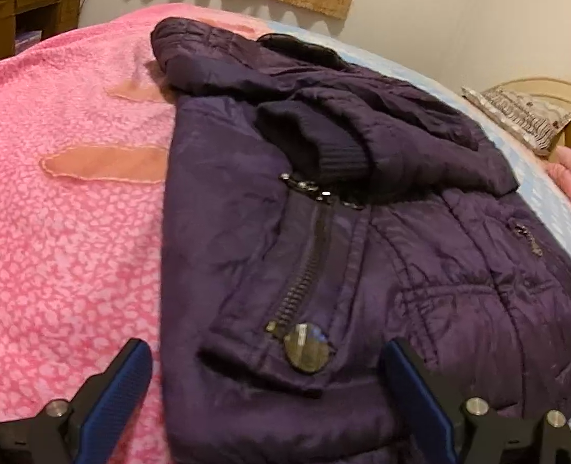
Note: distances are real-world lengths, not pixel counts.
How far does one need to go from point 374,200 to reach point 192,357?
143 mm

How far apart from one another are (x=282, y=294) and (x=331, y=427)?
5.1cm

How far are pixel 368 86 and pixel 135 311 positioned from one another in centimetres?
26.3

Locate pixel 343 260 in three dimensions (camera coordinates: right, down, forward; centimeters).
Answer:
(2.6, 1.2, 13.8)

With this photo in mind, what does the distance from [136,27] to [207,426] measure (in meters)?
0.58

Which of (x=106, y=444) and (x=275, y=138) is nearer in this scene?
(x=106, y=444)

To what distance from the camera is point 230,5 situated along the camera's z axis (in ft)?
5.34

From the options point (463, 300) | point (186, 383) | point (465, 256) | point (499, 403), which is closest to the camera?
point (186, 383)

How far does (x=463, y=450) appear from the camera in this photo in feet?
0.18

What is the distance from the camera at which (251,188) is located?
6.40 inches

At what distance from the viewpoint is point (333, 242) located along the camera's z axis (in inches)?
5.72

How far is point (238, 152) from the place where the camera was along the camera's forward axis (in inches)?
7.27

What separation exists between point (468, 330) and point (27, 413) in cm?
19.5

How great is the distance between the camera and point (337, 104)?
0.20 metres

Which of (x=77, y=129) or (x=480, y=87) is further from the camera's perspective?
(x=480, y=87)

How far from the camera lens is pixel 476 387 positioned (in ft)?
0.38

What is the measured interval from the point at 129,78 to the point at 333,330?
0.28m

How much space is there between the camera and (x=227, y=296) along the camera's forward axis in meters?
0.11

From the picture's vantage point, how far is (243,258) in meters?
0.13

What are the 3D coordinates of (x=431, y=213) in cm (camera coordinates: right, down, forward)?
(10.2, -1.4, 20.5)

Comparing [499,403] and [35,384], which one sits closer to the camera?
[35,384]

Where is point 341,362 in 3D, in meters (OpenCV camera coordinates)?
(0.020, 0.046, 0.103)

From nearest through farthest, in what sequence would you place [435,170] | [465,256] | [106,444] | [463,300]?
[106,444], [463,300], [465,256], [435,170]
